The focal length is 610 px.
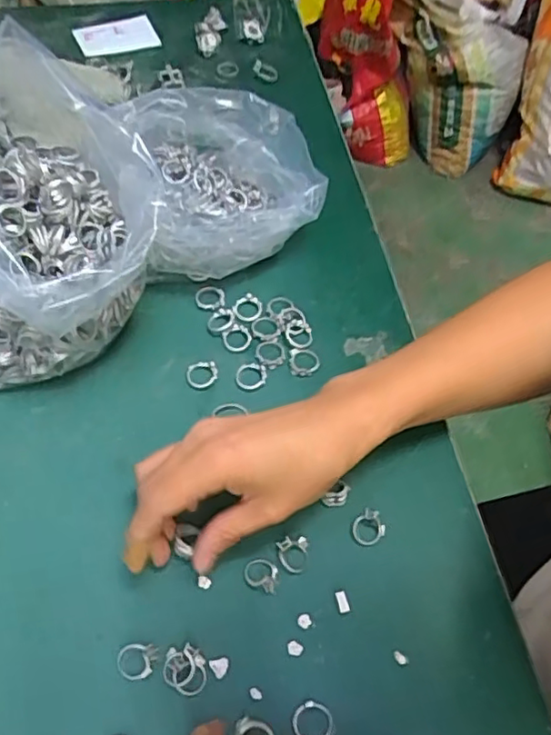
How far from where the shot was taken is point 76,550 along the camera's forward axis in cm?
33.7

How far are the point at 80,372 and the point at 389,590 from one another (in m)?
0.240

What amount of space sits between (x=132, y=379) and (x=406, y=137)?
5.193 ft

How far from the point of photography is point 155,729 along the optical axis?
0.280 meters

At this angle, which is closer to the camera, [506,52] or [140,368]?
[140,368]

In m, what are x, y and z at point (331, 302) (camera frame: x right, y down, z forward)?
(0.040, -0.044, 0.456)

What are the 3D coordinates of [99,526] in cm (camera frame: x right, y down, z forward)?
(-10.4, 9.4, 34.6)

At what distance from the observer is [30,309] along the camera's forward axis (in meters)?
0.332

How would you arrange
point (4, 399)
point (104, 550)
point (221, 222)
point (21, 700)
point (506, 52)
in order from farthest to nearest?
point (506, 52), point (221, 222), point (4, 399), point (104, 550), point (21, 700)

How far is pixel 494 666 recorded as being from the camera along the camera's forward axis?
0.312m

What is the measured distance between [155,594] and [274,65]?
509 mm

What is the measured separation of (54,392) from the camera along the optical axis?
39.2cm

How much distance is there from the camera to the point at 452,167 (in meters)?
1.807

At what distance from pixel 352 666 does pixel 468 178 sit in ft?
5.487

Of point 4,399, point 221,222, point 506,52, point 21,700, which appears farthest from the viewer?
point 506,52

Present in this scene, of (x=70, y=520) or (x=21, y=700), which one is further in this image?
(x=70, y=520)

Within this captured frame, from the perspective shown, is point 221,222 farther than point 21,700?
Yes

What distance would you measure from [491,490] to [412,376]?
949mm

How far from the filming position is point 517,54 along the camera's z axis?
1.679 meters

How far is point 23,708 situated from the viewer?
0.283 meters

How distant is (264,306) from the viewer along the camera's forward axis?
0.446 meters

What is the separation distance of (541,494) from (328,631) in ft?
1.034

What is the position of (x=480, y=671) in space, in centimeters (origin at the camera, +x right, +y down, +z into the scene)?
(10.9, 16.2, 30.9)
